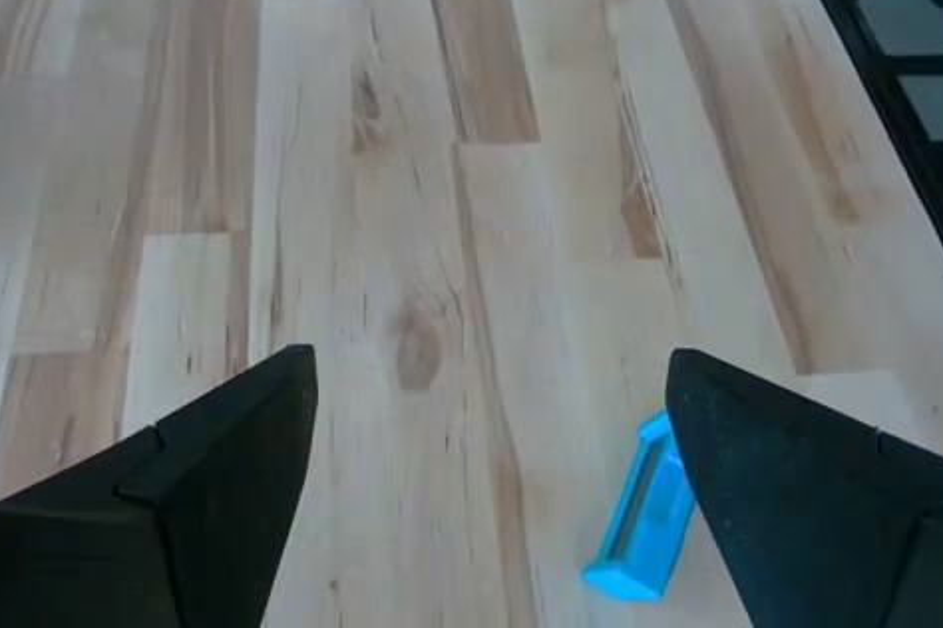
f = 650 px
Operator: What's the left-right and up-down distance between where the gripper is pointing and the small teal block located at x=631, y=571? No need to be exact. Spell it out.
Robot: Right five centimetres, down nine centimetres
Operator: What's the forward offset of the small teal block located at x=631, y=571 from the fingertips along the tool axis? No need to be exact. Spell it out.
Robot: Five centimetres
